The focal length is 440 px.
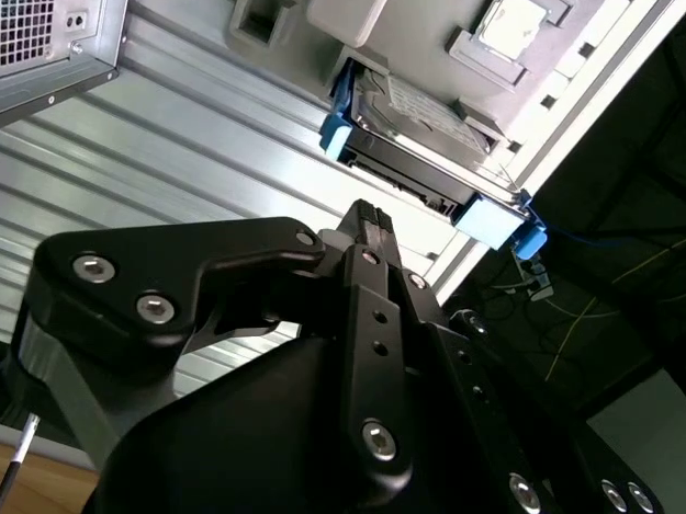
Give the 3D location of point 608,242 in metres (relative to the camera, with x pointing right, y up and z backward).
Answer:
(0.788, 0.042, -1.285)

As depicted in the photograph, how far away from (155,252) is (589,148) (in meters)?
1.304

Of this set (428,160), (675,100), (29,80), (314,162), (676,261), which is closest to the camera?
(428,160)

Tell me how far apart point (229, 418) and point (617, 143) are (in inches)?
52.70

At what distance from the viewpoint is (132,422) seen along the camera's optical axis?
65mm

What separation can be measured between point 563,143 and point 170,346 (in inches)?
13.99

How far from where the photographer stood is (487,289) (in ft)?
4.645

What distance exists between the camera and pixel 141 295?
72 millimetres

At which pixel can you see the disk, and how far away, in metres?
(413, 120), 0.224 metres

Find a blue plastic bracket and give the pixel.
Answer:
(487,221)

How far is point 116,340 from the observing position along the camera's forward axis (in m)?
0.067

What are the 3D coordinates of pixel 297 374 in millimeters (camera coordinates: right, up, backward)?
(-8, -22, -80)

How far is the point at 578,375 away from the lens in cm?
158.8

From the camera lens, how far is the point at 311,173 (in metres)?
0.367

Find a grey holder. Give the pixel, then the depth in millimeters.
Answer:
(351, 23), 174 millimeters

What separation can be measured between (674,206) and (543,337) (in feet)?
1.827

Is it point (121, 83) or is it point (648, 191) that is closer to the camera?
point (121, 83)

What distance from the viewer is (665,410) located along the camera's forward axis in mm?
1456

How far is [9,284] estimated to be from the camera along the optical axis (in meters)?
0.451

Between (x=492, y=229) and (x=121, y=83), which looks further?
(x=121, y=83)
